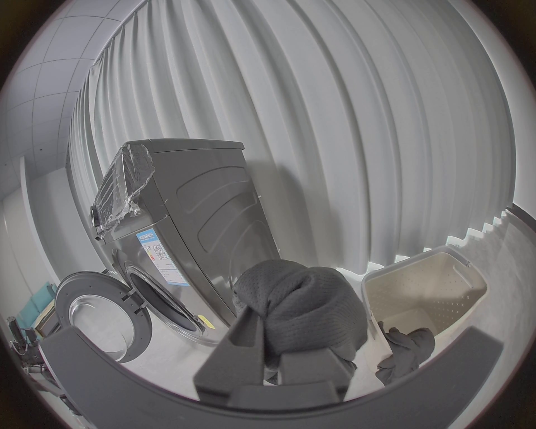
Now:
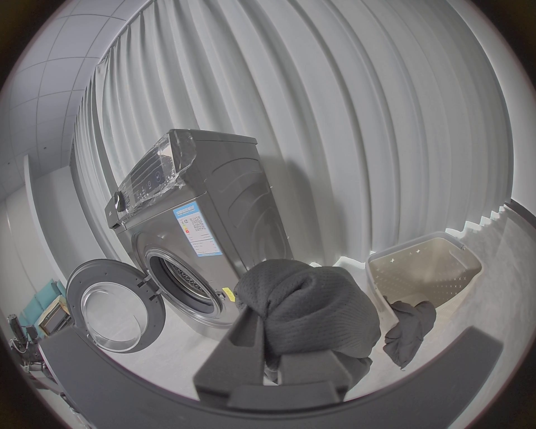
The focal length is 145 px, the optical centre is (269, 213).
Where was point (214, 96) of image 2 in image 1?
[202, 97]
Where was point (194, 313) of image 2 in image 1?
[179, 328]
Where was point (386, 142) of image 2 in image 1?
[387, 146]
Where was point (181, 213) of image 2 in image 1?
[144, 238]
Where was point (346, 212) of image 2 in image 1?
[343, 221]
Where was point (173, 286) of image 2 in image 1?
[157, 301]
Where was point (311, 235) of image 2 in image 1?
[304, 246]
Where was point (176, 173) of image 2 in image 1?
[128, 197]
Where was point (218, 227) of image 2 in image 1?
[183, 255]
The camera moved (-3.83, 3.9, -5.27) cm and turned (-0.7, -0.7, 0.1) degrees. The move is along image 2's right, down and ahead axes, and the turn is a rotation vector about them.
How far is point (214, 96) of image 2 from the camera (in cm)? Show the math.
In image 1: (202, 97)
Lens distortion: too large to triangulate
Depth ~ 61.9 cm
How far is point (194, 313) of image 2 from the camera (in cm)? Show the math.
In image 1: (179, 328)
Lens distortion: too large to triangulate
Depth ~ 47.3 cm
